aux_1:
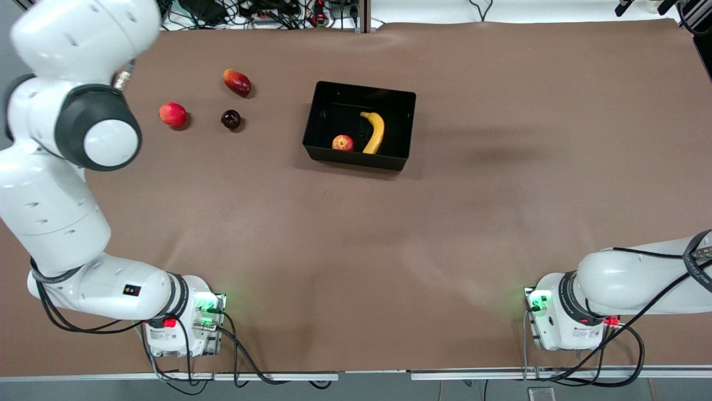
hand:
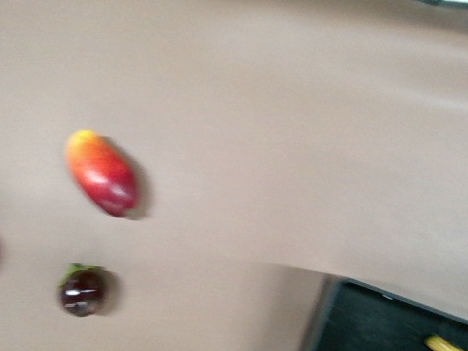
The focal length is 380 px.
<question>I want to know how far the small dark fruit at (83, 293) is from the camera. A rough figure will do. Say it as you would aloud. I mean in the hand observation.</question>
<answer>forty-seven centimetres</answer>
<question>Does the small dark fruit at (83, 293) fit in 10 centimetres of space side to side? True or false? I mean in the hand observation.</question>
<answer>true</answer>
